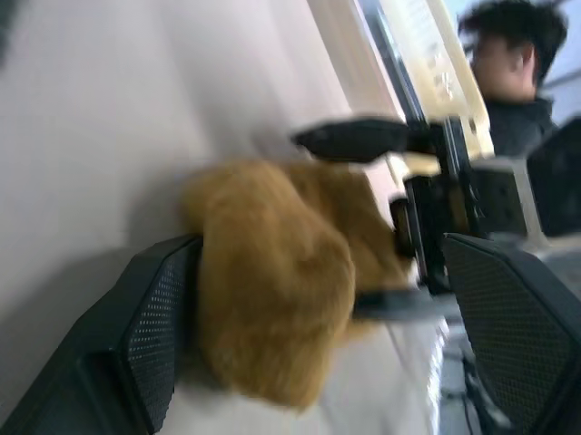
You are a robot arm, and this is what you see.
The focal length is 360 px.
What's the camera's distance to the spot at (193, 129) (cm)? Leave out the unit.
11.9

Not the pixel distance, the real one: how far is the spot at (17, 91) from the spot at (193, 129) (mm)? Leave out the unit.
51

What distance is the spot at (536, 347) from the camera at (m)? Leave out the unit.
0.062

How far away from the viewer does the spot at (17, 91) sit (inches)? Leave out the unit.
3.0

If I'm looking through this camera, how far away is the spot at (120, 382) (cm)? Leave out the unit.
5.9

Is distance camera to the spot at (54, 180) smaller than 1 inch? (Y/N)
N

